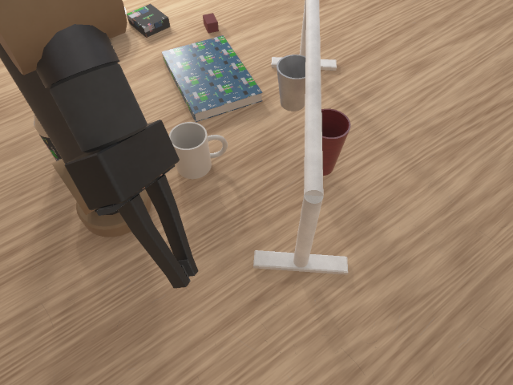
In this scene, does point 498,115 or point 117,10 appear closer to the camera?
point 117,10

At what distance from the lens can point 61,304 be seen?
658mm

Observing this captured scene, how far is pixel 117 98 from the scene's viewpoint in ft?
1.269

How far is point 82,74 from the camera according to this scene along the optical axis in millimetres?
369

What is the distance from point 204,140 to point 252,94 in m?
0.225

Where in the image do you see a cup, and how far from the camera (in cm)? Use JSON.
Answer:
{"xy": [292, 86], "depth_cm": 73.6}

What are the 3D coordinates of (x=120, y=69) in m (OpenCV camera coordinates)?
(-0.135, -0.122, 0.400)

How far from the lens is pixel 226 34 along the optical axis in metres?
1.082

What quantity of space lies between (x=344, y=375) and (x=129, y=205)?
0.409 meters

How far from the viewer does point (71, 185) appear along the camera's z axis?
2.021 ft

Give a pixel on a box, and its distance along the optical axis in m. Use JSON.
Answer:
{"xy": [148, 20], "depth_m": 1.072}

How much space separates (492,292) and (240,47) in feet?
2.602

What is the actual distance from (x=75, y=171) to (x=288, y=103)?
0.485 m

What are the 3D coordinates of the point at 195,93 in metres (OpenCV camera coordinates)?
(-0.139, -0.224, 0.911)

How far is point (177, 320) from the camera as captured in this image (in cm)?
64.2

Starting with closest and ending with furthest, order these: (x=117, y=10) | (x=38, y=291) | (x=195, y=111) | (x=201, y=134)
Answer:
1. (x=117, y=10)
2. (x=38, y=291)
3. (x=201, y=134)
4. (x=195, y=111)

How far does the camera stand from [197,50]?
1.003 meters

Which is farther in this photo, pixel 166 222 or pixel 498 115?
pixel 498 115

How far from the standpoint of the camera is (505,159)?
83.1cm
